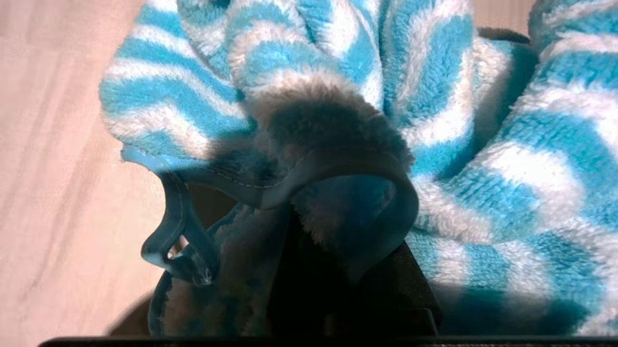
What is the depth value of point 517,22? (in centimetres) Point 517,22 sits about 19.1 cm away.
